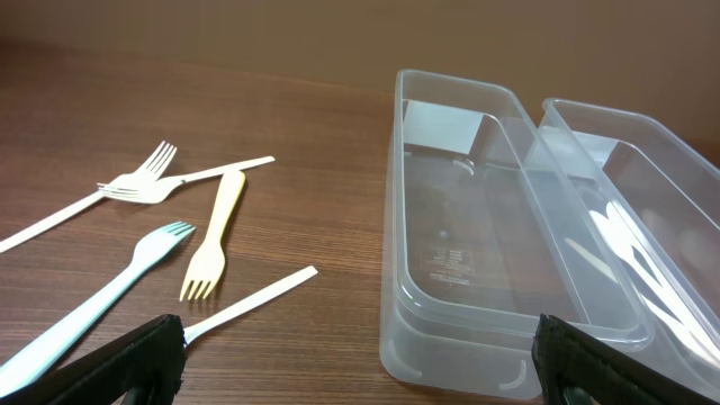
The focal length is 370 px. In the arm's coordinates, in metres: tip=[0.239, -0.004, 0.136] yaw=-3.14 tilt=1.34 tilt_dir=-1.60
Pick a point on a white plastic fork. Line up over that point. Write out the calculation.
White plastic fork: at (151, 169)
Where the gripper would land: below the image
Offset right in the image ≈ -0.187 m
Offset up in the image ≈ 0.243 m
Image right, in the arm's axes = (cos(yaw), sin(yaw)) = (cos(-3.14), sin(-3.14)) = (-1.000, -0.002)
Image up, in the arm's axes = (-sin(yaw), cos(yaw)) = (0.002, -1.000)
Move = offset right × image right + offset up × image up = -0.187 × (-1.000, -0.002) + 0.243 × (0.002, -1.000) = (0.187, -0.243) m
Goal = tip + move = (0.239, -0.004) + (0.187, -0.243) = (0.426, -0.247) m
Distance to move = √(0.187² + (-0.243)²) = 0.307 m
Lined up before moving (within 0.02 m)? 0.307 ≥ 0.02, so no
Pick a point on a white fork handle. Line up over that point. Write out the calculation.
White fork handle: at (71, 209)
Where the gripper would land: below the image
Offset right in the image ≈ -0.228 m
Offset up in the image ≈ 0.180 m
Image right, in the arm's axes = (cos(yaw), sin(yaw)) = (cos(-3.14), sin(-3.14)) = (-1.000, -0.002)
Image up, in the arm's axes = (-sin(yaw), cos(yaw)) = (0.002, -1.000)
Move = offset right × image right + offset up × image up = -0.228 × (-1.000, -0.002) + 0.180 × (0.002, -1.000) = (0.228, -0.180) m
Goal = tip + move = (0.239, -0.004) + (0.228, -0.180) = (0.467, -0.184) m
Distance to move = √(0.228² + (-0.180)²) = 0.290 m
Lined up before moving (within 0.02 m)? 0.290 ≥ 0.02, so no
